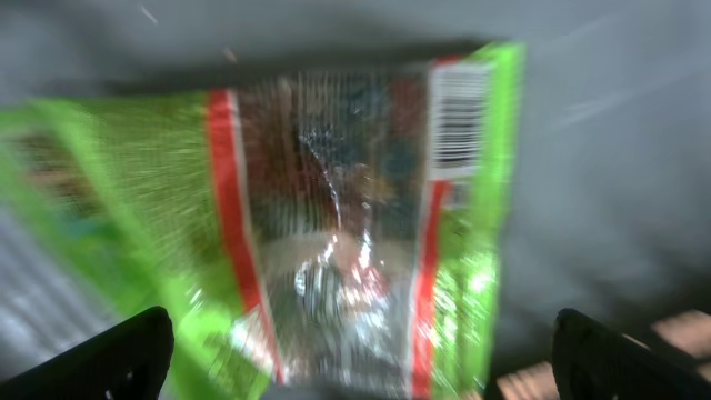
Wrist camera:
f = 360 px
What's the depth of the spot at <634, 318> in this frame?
approximately 16 cm
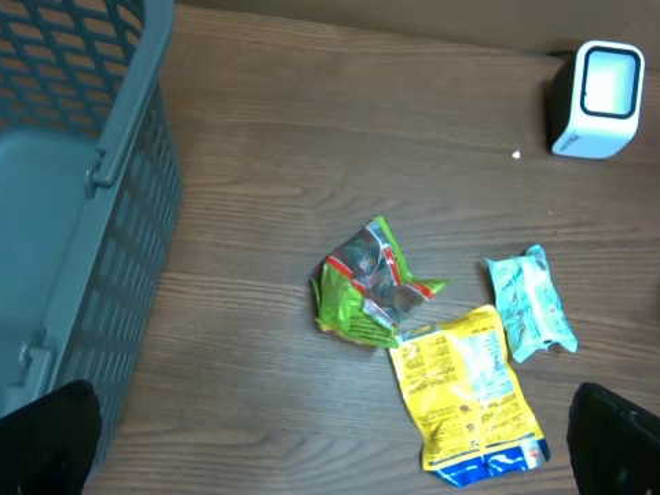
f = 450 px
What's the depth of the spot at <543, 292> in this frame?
approximately 51 cm
